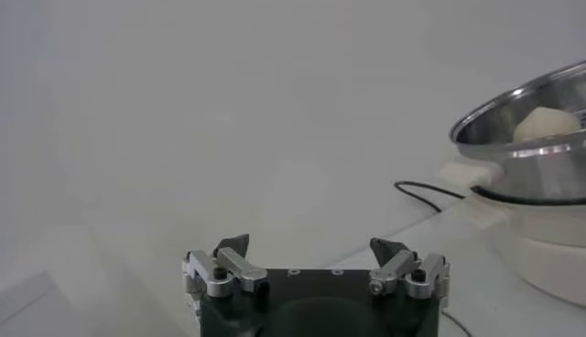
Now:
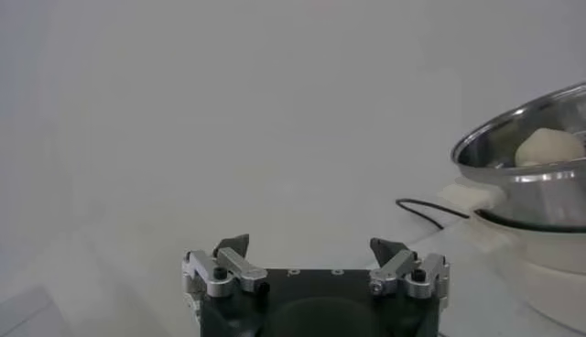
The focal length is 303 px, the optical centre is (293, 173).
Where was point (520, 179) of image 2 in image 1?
[517, 154]
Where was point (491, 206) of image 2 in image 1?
[488, 182]
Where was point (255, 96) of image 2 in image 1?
[254, 80]
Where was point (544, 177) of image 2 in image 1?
[541, 151]
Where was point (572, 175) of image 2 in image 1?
[568, 148]
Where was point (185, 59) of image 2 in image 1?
[183, 42]
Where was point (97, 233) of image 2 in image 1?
[98, 217]
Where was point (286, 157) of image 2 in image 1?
[285, 141]
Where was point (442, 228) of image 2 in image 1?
[440, 211]
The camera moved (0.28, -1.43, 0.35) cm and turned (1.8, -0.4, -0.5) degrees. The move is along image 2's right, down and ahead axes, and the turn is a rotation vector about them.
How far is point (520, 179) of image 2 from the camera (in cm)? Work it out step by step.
Match in image 1: (517, 154)
Lens distortion: small
Without the rotation = (517, 154) rotated by (-1.8, 0.4, 0.5) degrees = (520, 165)
Parallax in y = 165 − 179 = -14 px
Pixels from centre = 165 − 173 = -8 px
Depth = (focal length × move down − pixels from centre × move ahead) ÷ parallax = (303 × (-1.43) − (-8) × 0.35) ÷ (-14) = (-433.29 − (-2.8)) ÷ (-14) = -430.49 ÷ (-14) = 30.7 cm
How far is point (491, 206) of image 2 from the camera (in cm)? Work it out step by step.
Match in image 1: (488, 182)
Lens distortion: small
Without the rotation = (488, 182) rotated by (-1.8, 0.4, 0.5) degrees = (491, 193)
Parallax in y = 193 − 206 = -13 px
Pixels from centre = 193 − 173 = 20 px
Depth = (focal length × move down − pixels from centre × move ahead) ÷ parallax = (303 × (-1.43) − 20 × 0.35) ÷ (-13) = (-433.29 − 7) ÷ (-13) = -440.29 ÷ (-13) = 33.9 cm
